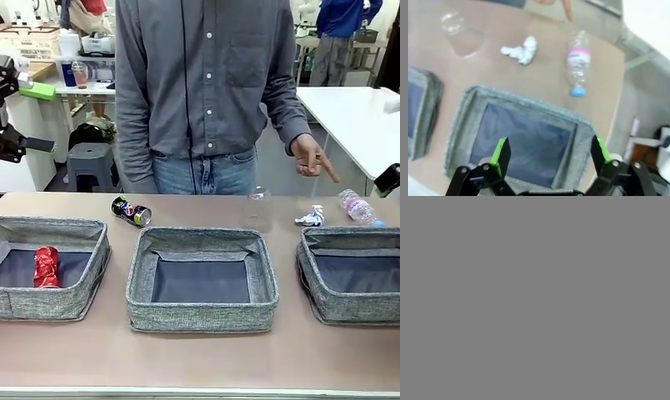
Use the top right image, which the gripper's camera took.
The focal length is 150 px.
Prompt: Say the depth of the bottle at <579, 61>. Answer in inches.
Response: around 13.1 in

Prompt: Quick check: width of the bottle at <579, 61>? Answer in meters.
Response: around 0.058 m

